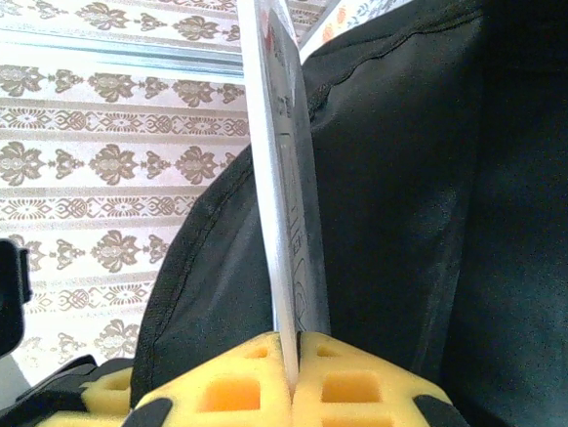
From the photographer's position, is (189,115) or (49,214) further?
(189,115)

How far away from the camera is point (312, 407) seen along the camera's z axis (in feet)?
0.200

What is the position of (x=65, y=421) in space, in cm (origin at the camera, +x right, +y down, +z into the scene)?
(-6.9, 6.5, 12.0)

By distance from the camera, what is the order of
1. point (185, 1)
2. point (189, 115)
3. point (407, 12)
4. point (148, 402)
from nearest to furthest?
point (148, 402)
point (407, 12)
point (185, 1)
point (189, 115)

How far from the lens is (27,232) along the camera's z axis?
0.573 meters

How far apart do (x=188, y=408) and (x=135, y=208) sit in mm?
614

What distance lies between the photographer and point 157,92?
657 mm

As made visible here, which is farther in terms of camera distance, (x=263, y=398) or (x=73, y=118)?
(x=73, y=118)

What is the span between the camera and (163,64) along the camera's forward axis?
0.646 metres

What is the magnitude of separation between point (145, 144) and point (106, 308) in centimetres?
27.4

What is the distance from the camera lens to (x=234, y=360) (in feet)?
0.253

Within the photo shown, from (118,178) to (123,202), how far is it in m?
0.041

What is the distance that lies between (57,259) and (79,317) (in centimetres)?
9.5

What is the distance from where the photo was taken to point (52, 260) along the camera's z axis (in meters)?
0.581

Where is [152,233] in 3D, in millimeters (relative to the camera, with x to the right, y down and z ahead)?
(-218, 32, 635)

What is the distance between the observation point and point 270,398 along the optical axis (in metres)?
0.064

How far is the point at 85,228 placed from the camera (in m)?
0.601

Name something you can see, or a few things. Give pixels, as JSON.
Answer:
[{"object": "pack", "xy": [287, 168]}]
